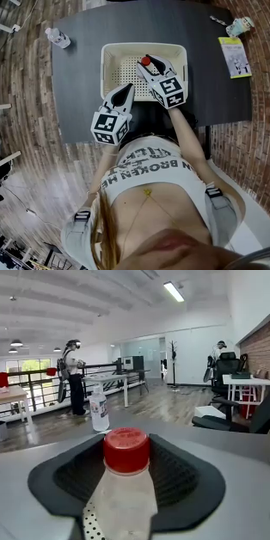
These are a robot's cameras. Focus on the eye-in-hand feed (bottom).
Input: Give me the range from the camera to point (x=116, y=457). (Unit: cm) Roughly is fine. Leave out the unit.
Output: 9
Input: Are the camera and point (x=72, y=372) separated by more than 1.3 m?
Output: Yep.
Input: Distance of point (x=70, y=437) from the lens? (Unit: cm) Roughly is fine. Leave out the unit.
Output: 54
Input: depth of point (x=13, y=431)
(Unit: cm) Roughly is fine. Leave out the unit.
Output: 183
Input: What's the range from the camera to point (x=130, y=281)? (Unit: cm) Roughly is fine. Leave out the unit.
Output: 275
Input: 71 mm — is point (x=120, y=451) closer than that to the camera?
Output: Nope.
